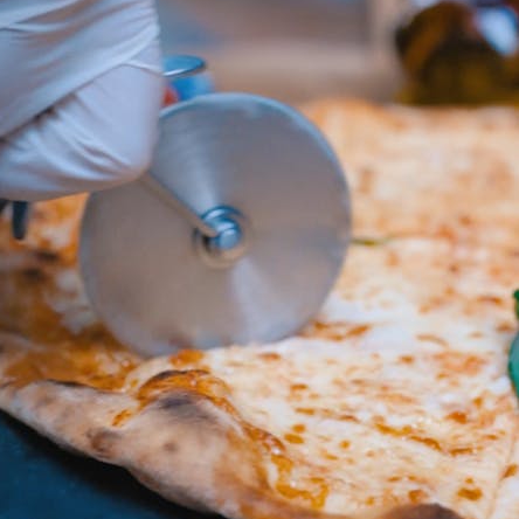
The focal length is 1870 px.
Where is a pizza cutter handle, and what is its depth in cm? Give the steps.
Location: (154, 185)
Edge pixels: (21, 239), (206, 63)
Apparent size = sqrt((206 - 21)^2 + (239 - 63)^2) = 255 px
Actual size ≈ 8.7 cm
Depth = focal length * actual size / apparent size = 1870 * 8.7 / 255 = 63.8 cm
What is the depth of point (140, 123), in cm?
59.0
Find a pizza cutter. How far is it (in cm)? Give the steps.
Location: (218, 227)
Edge pixels: (115, 334), (316, 129)
Apparent size = sqrt((316 - 115)^2 + (334 - 129)^2) = 287 px
Actual size ≈ 10.2 cm
Depth = focal length * actual size / apparent size = 1870 * 10.2 / 287 = 66.5 cm
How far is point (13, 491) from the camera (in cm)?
60.1
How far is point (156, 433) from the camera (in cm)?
59.9
